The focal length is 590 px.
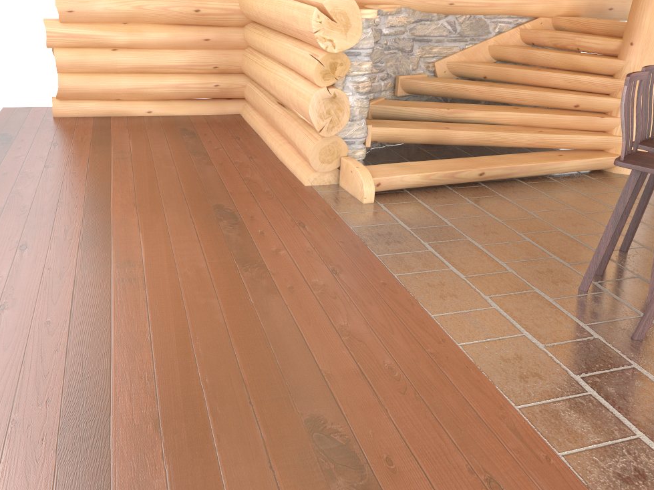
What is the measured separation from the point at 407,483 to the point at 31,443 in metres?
1.49

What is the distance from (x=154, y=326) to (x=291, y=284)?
886mm

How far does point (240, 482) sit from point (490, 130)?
459 centimetres

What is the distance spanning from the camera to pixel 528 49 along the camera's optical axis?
6.55m

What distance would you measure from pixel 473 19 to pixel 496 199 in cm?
250

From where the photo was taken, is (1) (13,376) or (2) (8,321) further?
(2) (8,321)

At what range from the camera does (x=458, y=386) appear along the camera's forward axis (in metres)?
2.80

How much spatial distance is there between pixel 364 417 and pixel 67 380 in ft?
4.48

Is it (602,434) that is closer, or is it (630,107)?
(602,434)

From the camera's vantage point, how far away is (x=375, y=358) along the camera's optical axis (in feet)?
9.77

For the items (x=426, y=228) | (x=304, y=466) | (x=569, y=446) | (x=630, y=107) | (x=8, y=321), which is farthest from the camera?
(x=426, y=228)

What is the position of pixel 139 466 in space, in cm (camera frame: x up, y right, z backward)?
(-85, -72, -226)

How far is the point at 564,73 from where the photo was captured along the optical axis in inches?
244

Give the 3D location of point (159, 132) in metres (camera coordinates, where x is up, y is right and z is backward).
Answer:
(1.31, -1.94, -6.89)

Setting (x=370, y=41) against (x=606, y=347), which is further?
(x=370, y=41)

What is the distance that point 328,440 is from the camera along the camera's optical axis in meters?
2.43

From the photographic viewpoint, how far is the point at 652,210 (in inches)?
205

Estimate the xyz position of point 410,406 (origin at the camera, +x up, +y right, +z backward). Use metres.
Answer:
(-0.72, 0.37, -2.66)

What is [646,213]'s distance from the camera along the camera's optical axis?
16.9 ft

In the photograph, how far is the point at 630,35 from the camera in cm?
586

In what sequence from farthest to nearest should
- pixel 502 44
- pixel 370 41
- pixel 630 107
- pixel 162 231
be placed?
pixel 502 44
pixel 370 41
pixel 162 231
pixel 630 107

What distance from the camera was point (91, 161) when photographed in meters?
5.75

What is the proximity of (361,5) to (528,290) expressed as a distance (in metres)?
3.33
